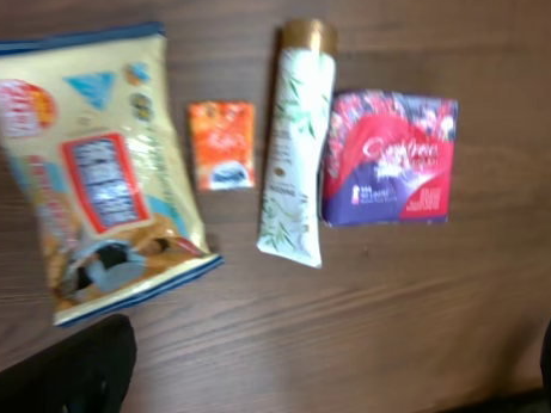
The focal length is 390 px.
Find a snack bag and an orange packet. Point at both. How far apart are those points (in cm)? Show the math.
Snack bag: at (71, 88), depth ≈ 27.7 cm
Orange packet: at (219, 118), depth ≈ 32.3 cm
Gap in the image plane ≈ 9.5 cm
Depth gap = 32.3 - 27.7 = 4.6 cm
Straight-line distance = sqrt(gap in the image plane^2 + depth gap^2) = sqrt(9.5^2 + 4.6^2) = 10.6 cm
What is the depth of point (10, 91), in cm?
26.6
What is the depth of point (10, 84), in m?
0.265
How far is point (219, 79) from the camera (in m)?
0.341
